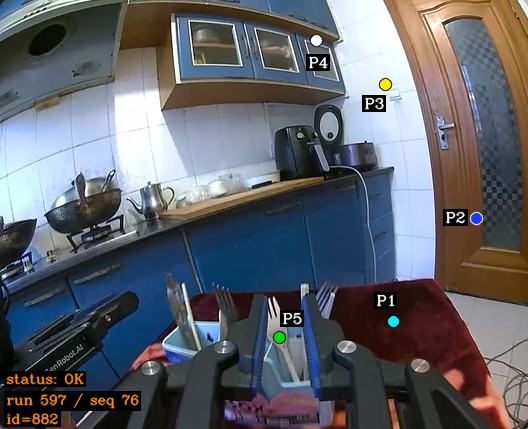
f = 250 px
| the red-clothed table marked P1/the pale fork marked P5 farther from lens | the red-clothed table |
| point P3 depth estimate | 1.18 meters |
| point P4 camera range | 1.26 meters |
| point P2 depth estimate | 0.93 meters |
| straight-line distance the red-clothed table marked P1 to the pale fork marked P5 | 0.22 meters |
